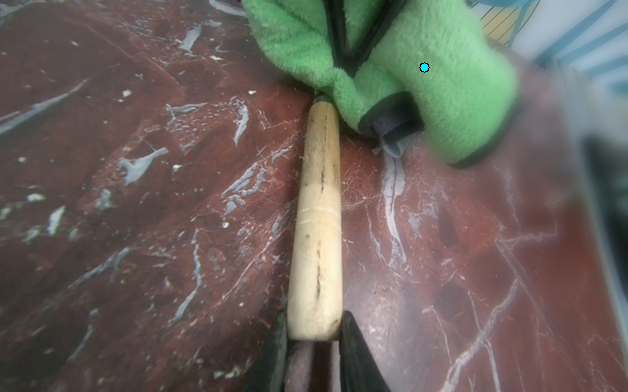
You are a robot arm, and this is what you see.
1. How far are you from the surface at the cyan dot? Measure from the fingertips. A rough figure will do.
Straight-line range from the fingertips to the surface at the cyan dot: 5 inches.
